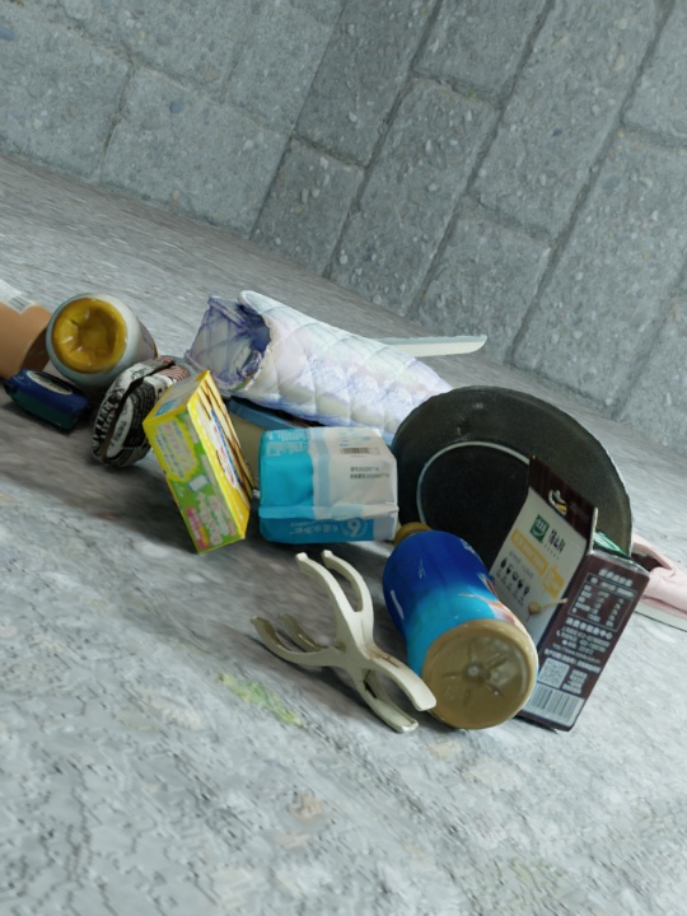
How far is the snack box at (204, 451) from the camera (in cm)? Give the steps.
Edges: (170, 388), (238, 541)
Actual span ≈ 10.6 cm
Span in the image = √((238 - 170)² + (541 - 388)²) = 167 px
Focal length ≈ 1170 px
Depth = focal length × actual span / span in the image = 1170 × 10.6 / 167 = 74.3 cm
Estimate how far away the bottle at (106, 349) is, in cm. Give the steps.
Edges: (47, 368), (132, 311)
Actual span ≈ 8.0 cm
Span in the image = √((132 - 47)² + (368 - 311)²) = 102 px
Depth = focal length × actual span / span in the image = 1170 × 8.0 / 102 = 91.8 cm
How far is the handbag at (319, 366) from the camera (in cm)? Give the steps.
Edges: (211, 296), (447, 391)
Actual span ≈ 19.8 cm
Span in the image = √((447 - 211)² + (391 - 296)²) = 254 px
Depth = focal length × actual span / span in the image = 1170 × 19.8 / 254 = 91.2 cm
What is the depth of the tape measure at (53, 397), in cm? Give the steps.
Edges: (9, 378), (84, 418)
Actual span ≈ 6.0 cm
Span in the image = √((84 - 9)² + (418 - 378)²) = 85 px
Depth = focal length × actual span / span in the image = 1170 × 6.0 / 85 = 82.6 cm
